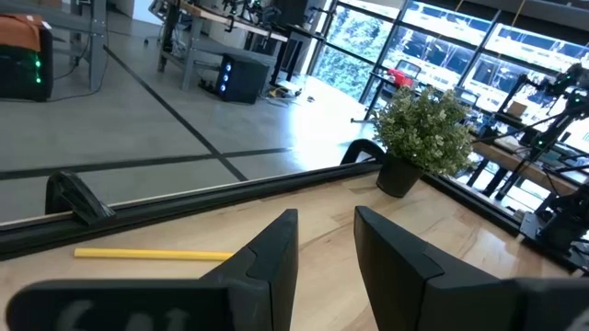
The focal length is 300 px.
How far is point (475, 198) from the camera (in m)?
0.73
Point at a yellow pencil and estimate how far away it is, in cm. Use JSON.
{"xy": [107, 253], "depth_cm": 25.9}
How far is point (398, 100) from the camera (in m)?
0.55
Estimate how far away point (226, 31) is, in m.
3.07
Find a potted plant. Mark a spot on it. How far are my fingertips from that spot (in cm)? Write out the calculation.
Where the fingertips would meet: at (325, 221), depth ~ 11.0 cm
Potted plant: at (424, 138), depth ~ 51.5 cm
Forward = object depth - fingertip depth = 51.5 - 11.0 = 40.5 cm
Right of the fingertips ~ 21.0 cm
Down from the fingertips ~ -7.2 cm
Distance = sqrt(forward**2 + right**2 + down**2) = sqrt(40.5**2 + 21.0**2 + (-7.2)**2) = 46.2 cm
